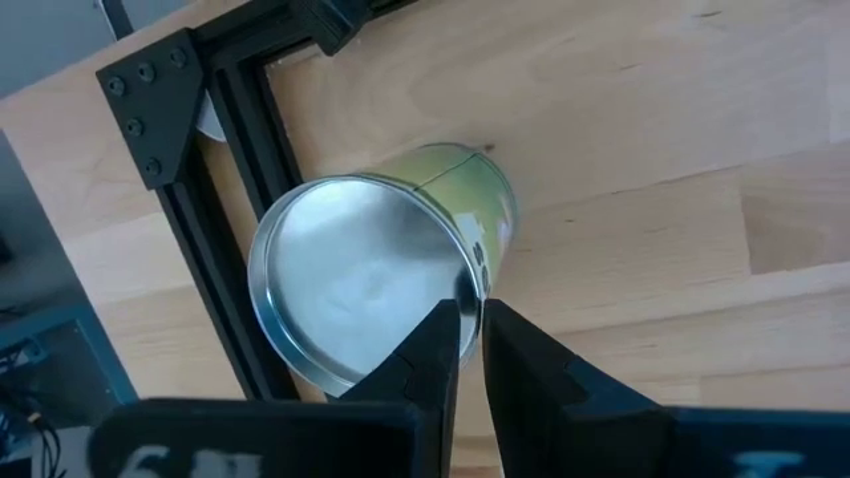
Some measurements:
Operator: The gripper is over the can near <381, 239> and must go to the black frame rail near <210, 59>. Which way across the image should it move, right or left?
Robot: left
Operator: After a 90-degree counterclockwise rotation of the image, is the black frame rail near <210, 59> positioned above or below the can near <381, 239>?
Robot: below
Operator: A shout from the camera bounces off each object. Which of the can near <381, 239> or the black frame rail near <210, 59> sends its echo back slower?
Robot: the black frame rail
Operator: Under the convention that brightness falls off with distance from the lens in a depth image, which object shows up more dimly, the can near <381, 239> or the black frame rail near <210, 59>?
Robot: the black frame rail
